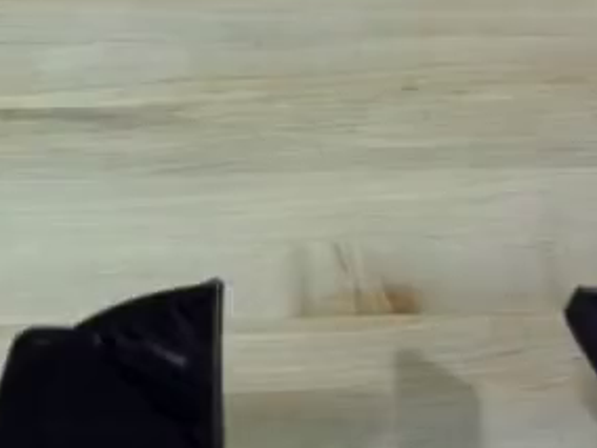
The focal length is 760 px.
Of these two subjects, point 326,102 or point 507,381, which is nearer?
point 507,381

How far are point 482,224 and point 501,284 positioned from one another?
39 mm

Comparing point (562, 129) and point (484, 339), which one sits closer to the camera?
point (484, 339)

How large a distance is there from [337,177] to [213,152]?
3.11 inches

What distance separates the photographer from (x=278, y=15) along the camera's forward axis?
0.511 meters

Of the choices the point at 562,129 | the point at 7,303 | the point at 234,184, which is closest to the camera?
the point at 7,303

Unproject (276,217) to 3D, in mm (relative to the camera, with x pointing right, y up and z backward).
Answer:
(-14, 4, -470)

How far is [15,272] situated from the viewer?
44.4 centimetres

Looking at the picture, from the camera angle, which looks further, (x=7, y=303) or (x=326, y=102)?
(x=326, y=102)

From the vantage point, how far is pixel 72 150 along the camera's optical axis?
469 millimetres

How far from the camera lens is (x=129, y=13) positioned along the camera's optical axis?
500 millimetres

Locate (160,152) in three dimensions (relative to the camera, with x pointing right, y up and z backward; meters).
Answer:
(-0.087, 0.045, -0.475)

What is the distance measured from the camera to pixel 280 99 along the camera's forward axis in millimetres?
493

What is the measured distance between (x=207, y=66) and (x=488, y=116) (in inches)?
7.22

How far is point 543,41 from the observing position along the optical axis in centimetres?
52.4

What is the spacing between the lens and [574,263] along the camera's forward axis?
482 mm

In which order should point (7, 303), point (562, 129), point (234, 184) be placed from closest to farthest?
point (7, 303)
point (234, 184)
point (562, 129)

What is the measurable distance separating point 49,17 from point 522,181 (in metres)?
0.322

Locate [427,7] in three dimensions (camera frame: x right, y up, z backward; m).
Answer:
(0.085, 0.144, -0.523)

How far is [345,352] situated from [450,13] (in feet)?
0.779

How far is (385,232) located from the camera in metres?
0.475

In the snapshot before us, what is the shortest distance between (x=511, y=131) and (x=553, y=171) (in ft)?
0.118

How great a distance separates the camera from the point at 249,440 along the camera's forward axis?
16.99 inches
